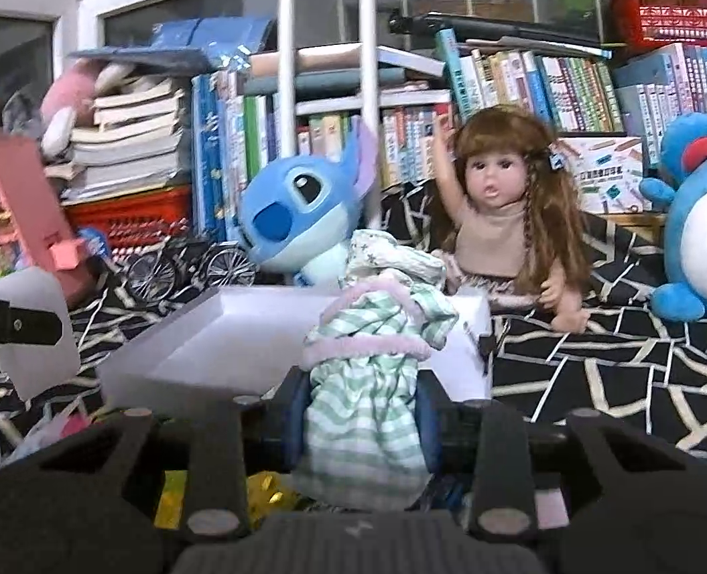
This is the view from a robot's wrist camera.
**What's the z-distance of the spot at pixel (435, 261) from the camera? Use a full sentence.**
The spot at pixel (435, 261) sits 15.2 cm from the camera.

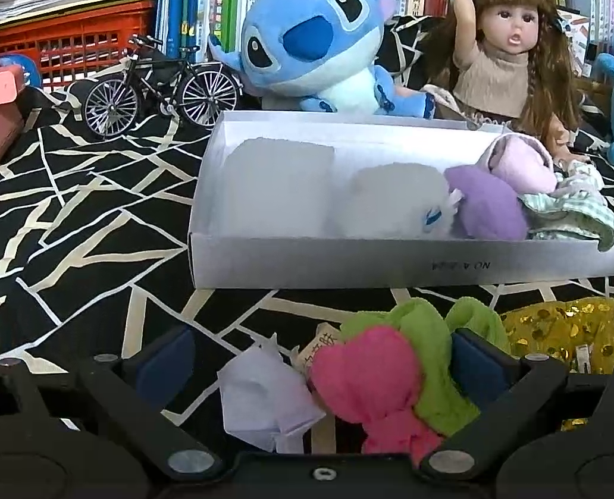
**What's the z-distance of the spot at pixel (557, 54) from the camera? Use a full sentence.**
The spot at pixel (557, 54) sits 40.8 cm from the camera.

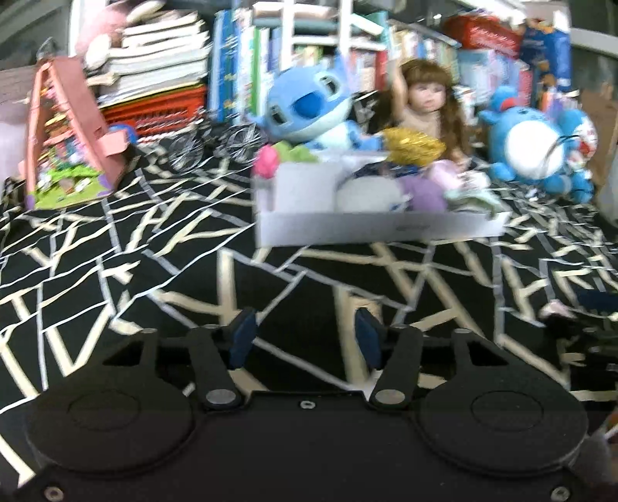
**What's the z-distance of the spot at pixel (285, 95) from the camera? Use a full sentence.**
The spot at pixel (285, 95) sits 39.1 cm from the camera.

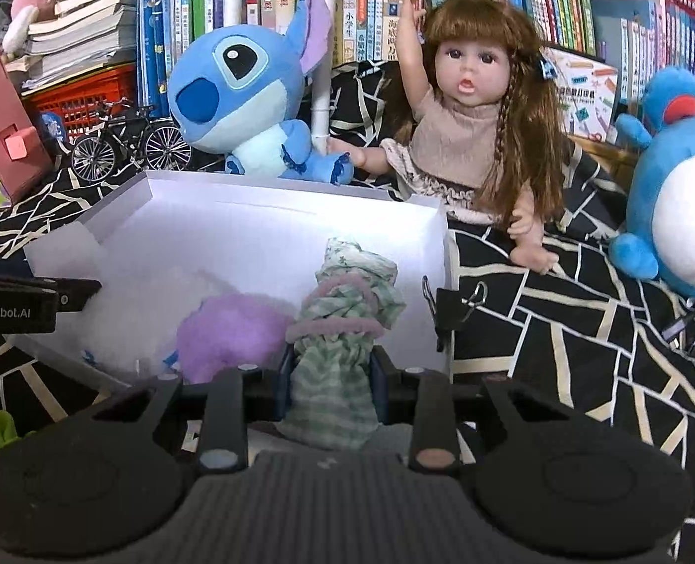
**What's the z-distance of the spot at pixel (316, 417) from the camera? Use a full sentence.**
The spot at pixel (316, 417) sits 11.6 cm from the camera.

